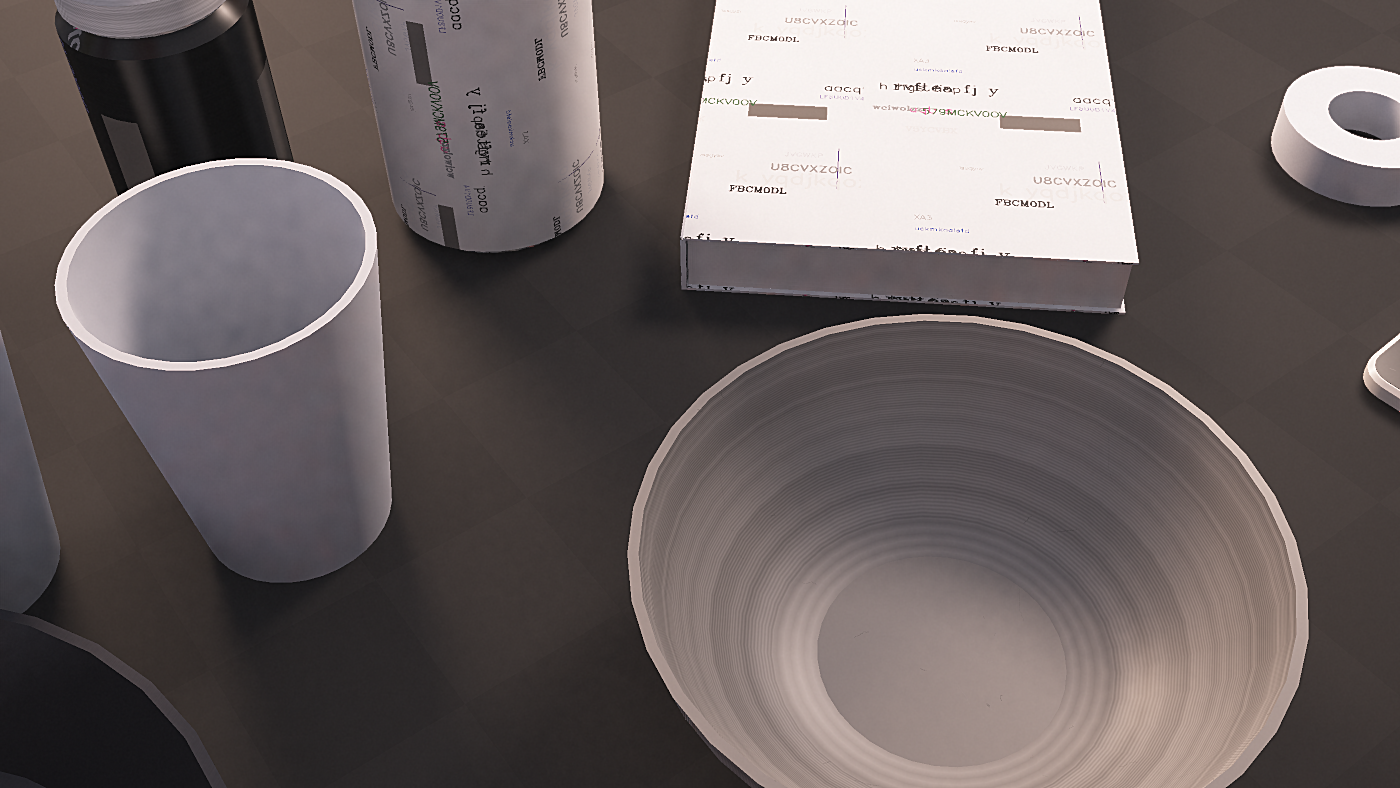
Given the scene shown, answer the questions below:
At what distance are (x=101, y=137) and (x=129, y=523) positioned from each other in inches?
5.16

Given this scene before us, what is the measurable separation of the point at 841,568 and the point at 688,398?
0.090 m

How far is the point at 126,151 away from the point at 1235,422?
1.258ft

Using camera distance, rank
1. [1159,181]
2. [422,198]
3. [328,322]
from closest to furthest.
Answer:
[328,322] → [422,198] → [1159,181]

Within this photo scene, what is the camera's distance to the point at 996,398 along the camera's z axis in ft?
1.571

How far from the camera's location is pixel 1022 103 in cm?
59.8

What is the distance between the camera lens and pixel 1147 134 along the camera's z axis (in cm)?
62.4

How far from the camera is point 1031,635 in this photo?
1.491 ft

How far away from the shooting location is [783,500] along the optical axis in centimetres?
47.2

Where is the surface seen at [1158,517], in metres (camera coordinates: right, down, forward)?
(0.137, 0.037, 0.455)

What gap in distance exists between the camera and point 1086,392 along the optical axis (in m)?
0.467

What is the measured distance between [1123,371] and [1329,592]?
0.314 ft

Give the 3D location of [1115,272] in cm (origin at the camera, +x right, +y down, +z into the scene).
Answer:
(14.7, -4.3, 54.1)

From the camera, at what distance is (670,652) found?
40.8 cm

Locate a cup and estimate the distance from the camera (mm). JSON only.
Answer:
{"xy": [270, 412], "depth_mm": 407}

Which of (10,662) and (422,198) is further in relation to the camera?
(422,198)

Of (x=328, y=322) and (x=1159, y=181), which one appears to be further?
(x=1159, y=181)

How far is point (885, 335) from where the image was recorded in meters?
0.472
